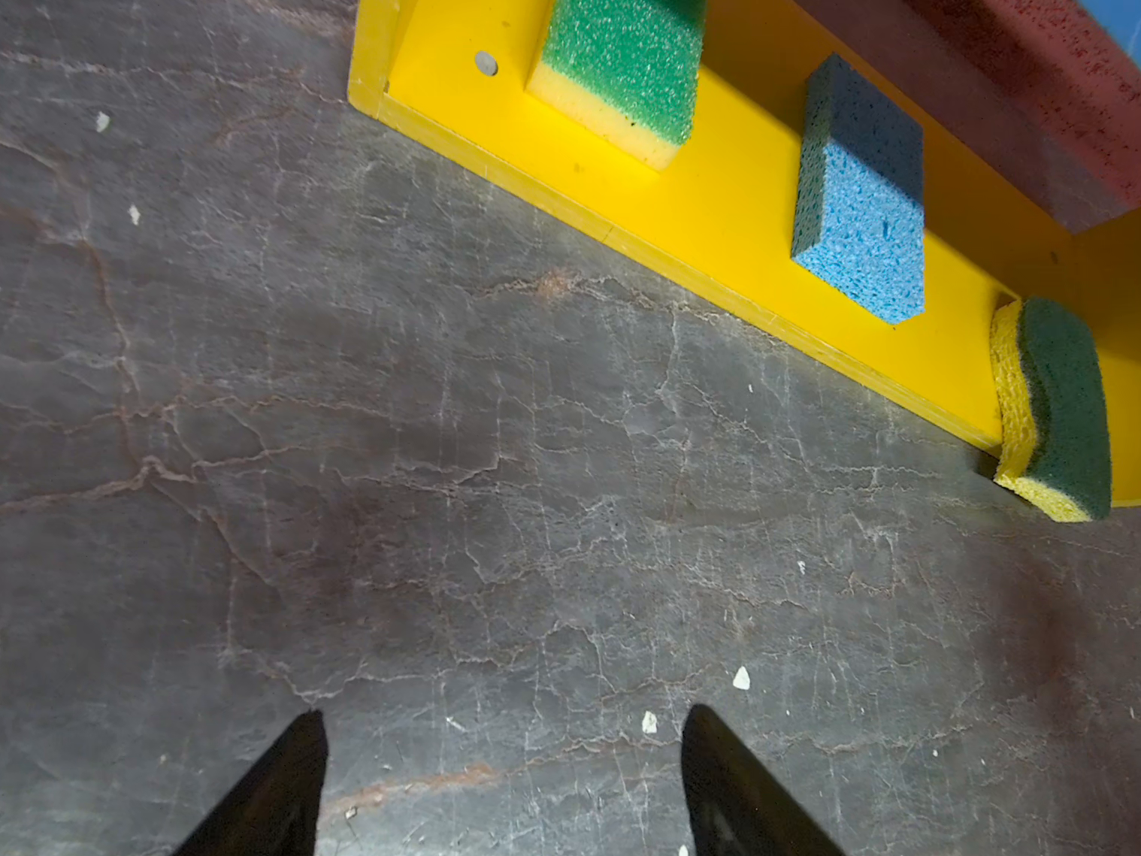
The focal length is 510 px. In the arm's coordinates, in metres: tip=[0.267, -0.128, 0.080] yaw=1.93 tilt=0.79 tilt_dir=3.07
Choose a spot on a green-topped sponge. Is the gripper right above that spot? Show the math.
Green-topped sponge: at (617, 70)
Spot straight below the gripper: (409, 675)
Error right in the image ≈ 0.065 m
Error up in the image ≈ 0.208 m
Image right, in the arm's axes = (cos(yaw), sin(yaw)) = (cos(1.93), sin(1.93)) = (-0.352, 0.936)
Image up, in the arm's axes = (-sin(yaw), cos(yaw)) = (-0.936, -0.352)
Move = error right · image right + error up · image up = 0.065 · (-0.352, 0.936) + 0.208 · (-0.936, -0.352) = (-0.218, -0.012) m
Goal = tip + move = (0.267, -0.128) + (-0.218, -0.012) = (0.049, -0.140) m
Distance to move = √((-0.218)² + (-0.012)²) = 0.218 m
Lined up (within 0.02 m)? 0.218 ≥ 0.02, so no
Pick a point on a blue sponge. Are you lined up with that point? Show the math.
Blue sponge: at (858, 242)
Spot straight below the gripper: (409, 675)
Error right in the image ≈ 0.207 m
Error up in the image ≈ 0.176 m
Image right, in the arm's axes = (cos(yaw), sin(yaw)) = (cos(1.93), sin(1.93)) = (-0.352, 0.936)
Image up, in the arm's axes = (-sin(yaw), cos(yaw)) = (-0.936, -0.352)
Move = error right · image right + error up · image up = 0.207 · (-0.352, 0.936) + 0.176 · (-0.936, -0.352) = (-0.238, 0.132) m
Goal = tip + move = (0.267, -0.128) + (-0.238, 0.132) = (0.029, 0.004) m
Distance to move = √((-0.238)² + 0.132²) = 0.272 m
Lined up (within 0.02 m)? 0.272 ≥ 0.02, so no
